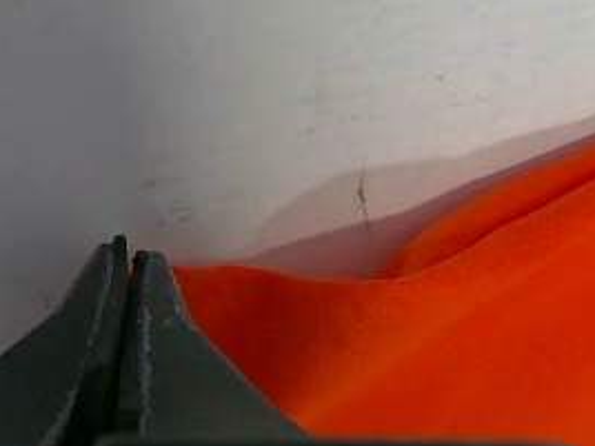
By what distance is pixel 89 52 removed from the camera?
138 mm

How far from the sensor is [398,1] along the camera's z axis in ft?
0.515

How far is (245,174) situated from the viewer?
0.518ft

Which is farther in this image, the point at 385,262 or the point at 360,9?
the point at 385,262

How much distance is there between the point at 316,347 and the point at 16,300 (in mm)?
55

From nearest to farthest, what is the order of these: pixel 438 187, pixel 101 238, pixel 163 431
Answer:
1. pixel 163 431
2. pixel 101 238
3. pixel 438 187

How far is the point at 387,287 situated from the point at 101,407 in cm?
8.8

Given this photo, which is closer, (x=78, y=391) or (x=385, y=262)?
(x=78, y=391)

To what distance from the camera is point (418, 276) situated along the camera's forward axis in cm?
16.9

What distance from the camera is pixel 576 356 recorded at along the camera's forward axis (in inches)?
7.71

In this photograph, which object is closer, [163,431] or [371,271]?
[163,431]

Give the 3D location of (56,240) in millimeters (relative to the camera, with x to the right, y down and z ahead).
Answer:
(-42, 3, 148)

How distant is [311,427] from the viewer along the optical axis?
16.9cm

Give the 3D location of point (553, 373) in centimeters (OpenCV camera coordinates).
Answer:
(5.3, 3.1, 19.5)

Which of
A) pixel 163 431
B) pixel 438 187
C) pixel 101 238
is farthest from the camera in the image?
pixel 438 187

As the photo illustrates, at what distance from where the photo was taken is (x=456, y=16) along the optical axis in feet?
0.535

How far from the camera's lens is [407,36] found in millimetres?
160

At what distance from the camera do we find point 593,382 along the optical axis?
200 mm

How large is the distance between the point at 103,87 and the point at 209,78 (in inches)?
0.74

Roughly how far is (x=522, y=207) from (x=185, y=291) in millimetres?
70

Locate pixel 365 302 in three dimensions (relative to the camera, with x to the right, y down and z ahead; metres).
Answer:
(0.012, 0.014, 0.163)
